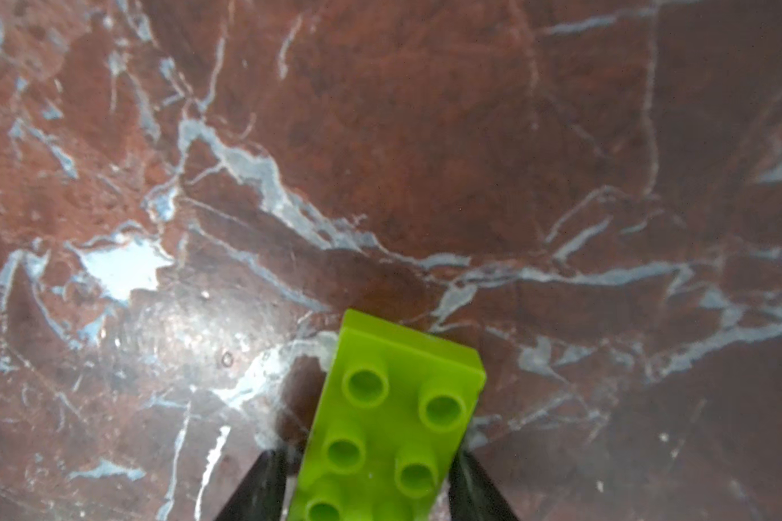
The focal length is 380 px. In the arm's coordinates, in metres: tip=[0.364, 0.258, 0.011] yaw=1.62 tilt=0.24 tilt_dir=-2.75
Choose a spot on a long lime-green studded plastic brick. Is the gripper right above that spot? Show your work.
Long lime-green studded plastic brick: at (400, 403)
Where the gripper would land: (367, 464)
Error right in the picture ≈ 0.007 m
Error up in the picture ≈ 0.023 m
Picture right, in the arm's axes = (cos(yaw), sin(yaw)) = (cos(1.62), sin(1.62)) = (-0.049, 0.999)
Picture up, in the arm's axes = (-sin(yaw), cos(yaw)) = (-0.999, -0.049)
Move = error right × picture right + error up × picture up = 0.007 × (-0.049, 0.999) + 0.023 × (-0.999, -0.049) = (-0.023, 0.006) m
New position = tip + move = (0.364, 0.258) + (-0.023, 0.006) = (0.341, 0.264) m
Distance to move = √((-0.023)² + 0.006²) = 0.024 m
Lined up (within 0.02 m)? 0.024 ≥ 0.02, so no
